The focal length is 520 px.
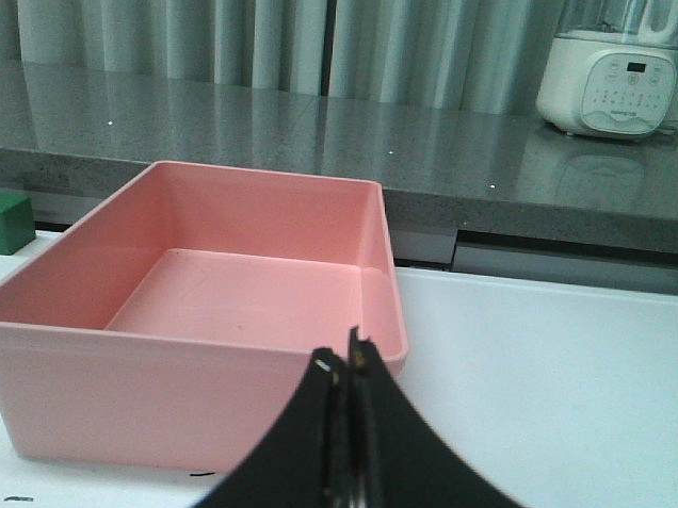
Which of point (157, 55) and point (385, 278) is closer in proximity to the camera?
point (385, 278)

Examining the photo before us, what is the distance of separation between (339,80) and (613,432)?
0.919 m

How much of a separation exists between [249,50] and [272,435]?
1168 mm

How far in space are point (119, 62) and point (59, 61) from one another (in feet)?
0.458

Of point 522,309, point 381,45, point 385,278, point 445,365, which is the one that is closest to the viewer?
point 385,278

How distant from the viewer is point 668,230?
574mm

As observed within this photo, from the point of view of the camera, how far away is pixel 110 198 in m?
0.445

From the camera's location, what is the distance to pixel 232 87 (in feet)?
3.661

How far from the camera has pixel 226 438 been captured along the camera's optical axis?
306 mm

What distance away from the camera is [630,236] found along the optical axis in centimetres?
57.9

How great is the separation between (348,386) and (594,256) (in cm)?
58.7

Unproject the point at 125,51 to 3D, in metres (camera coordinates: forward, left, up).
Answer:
(1.129, 0.461, 0.437)

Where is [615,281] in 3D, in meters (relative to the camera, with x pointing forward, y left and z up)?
(0.611, -0.318, -0.032)

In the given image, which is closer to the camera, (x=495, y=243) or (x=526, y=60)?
(x=495, y=243)

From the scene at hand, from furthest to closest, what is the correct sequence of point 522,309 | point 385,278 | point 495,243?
point 495,243 > point 522,309 > point 385,278

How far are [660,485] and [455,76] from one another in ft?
3.087

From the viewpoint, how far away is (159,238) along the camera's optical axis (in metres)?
0.552

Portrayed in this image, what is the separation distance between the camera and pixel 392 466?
0.229ft

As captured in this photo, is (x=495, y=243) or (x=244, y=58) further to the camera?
(x=244, y=58)

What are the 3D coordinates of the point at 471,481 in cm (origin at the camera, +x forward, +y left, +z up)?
(6.6, -1.6, -2.8)

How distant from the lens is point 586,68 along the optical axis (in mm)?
867

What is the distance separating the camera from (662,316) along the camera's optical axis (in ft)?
1.858

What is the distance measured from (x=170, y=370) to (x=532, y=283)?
0.447 meters
